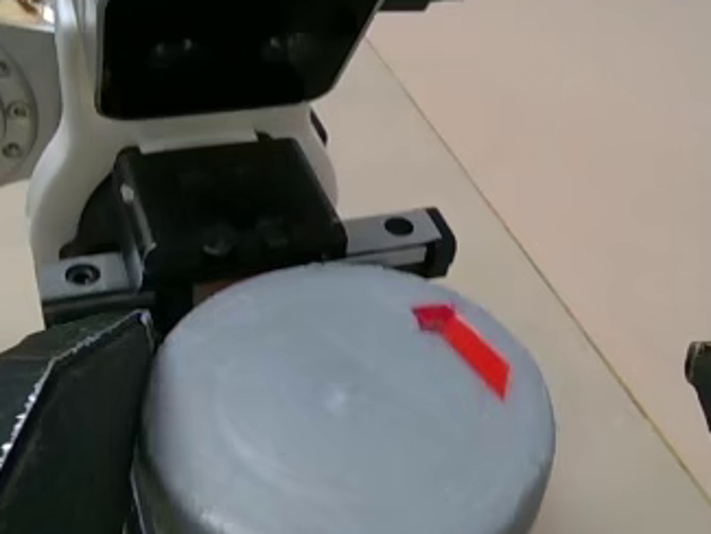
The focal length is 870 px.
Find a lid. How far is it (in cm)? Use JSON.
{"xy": [346, 412], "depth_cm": 9.6}
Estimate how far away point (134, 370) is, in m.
0.097
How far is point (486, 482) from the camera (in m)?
0.091
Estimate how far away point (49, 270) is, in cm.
14.6
